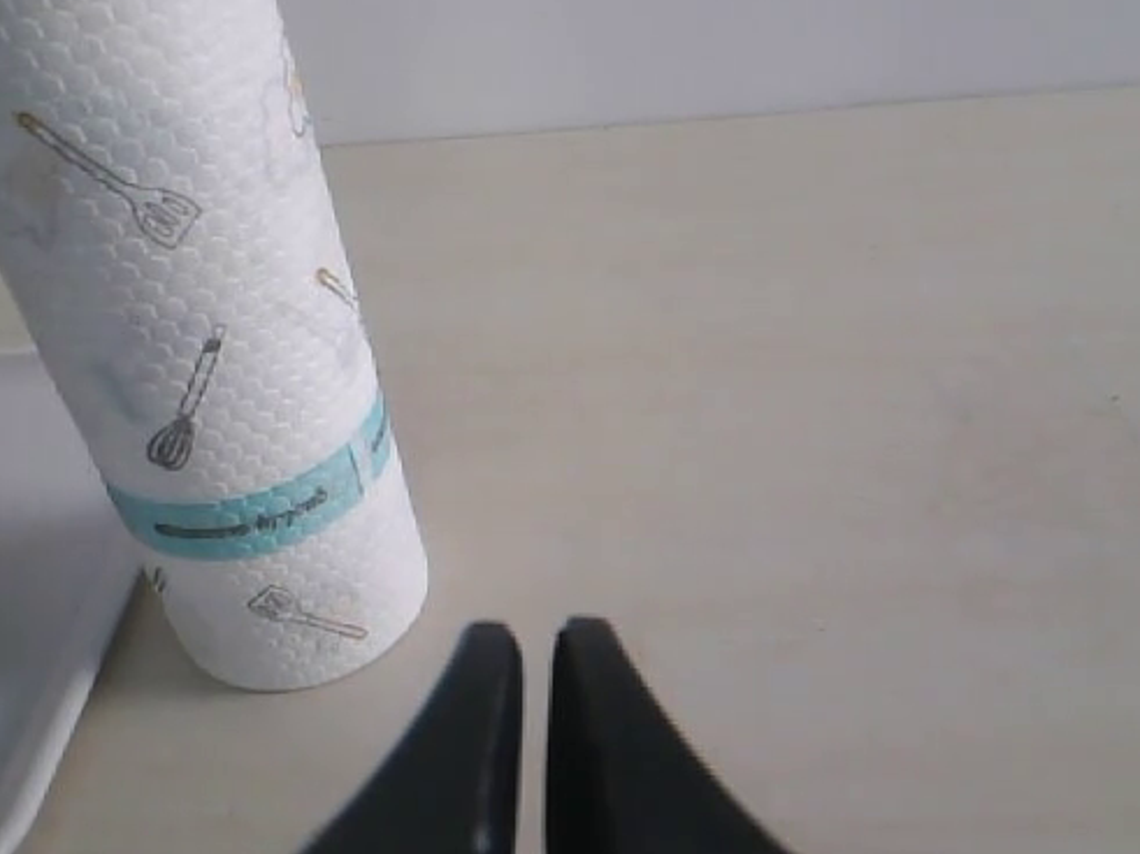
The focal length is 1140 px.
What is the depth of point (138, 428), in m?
0.284
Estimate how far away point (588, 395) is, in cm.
45.3
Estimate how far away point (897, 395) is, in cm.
43.3
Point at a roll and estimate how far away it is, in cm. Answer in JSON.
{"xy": [91, 40], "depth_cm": 22.6}
